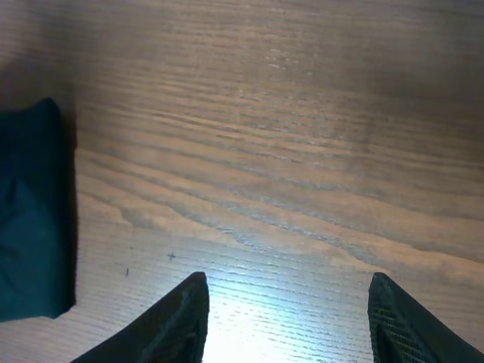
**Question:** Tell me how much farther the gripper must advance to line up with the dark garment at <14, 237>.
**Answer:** around 140 millimetres

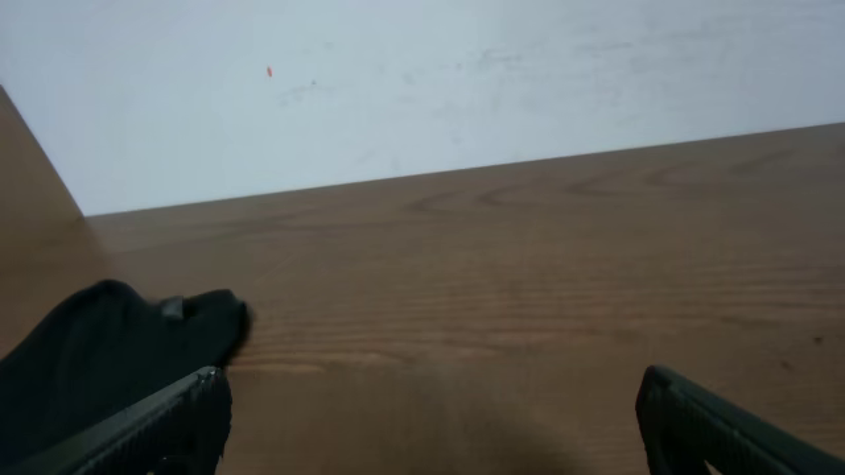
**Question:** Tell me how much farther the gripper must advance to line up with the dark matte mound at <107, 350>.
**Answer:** around 188 millimetres

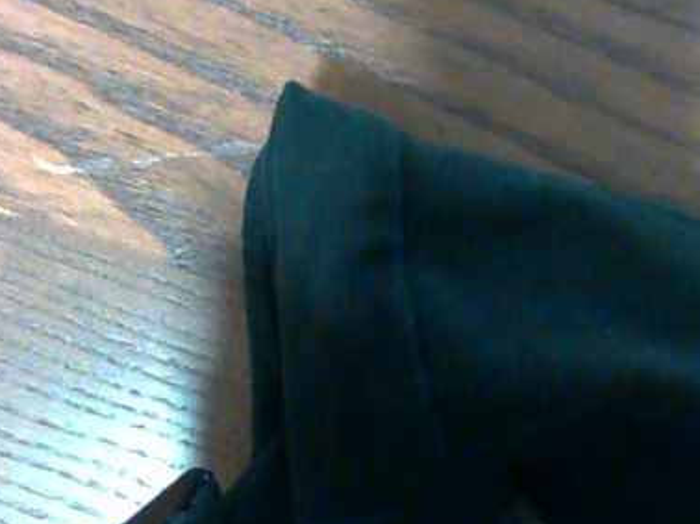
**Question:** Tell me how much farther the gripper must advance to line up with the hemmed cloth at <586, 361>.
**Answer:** around 19 millimetres

